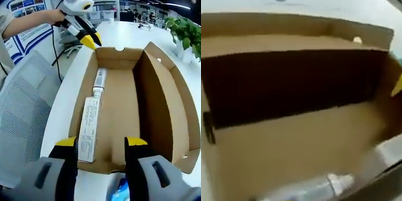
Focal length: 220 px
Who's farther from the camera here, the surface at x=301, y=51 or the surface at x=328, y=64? surface at x=328, y=64
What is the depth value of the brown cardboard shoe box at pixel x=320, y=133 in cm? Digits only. 29.0
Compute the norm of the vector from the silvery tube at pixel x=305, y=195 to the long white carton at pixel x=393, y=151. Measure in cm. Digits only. 11.2
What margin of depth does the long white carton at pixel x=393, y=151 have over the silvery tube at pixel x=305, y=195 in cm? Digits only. 3.3
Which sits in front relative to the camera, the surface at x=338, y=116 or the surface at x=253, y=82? surface at x=253, y=82
